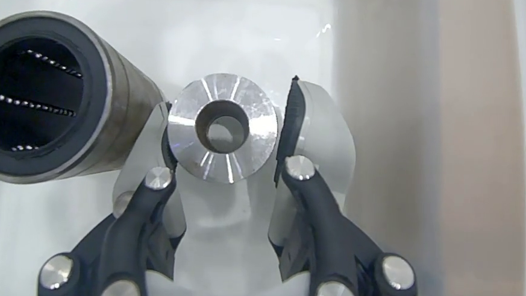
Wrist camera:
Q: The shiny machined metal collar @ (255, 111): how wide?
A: Approx. 39 mm.
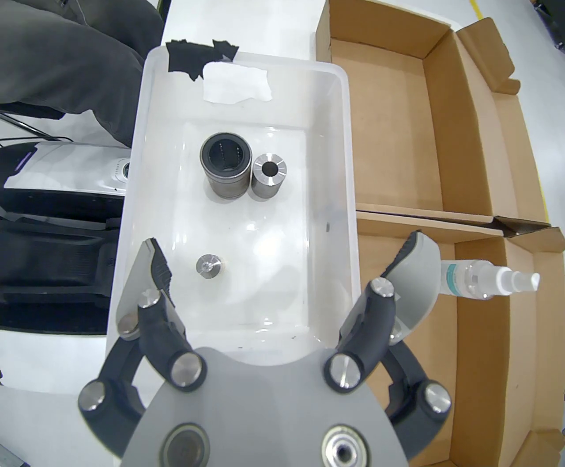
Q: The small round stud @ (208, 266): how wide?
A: Approx. 25 mm.
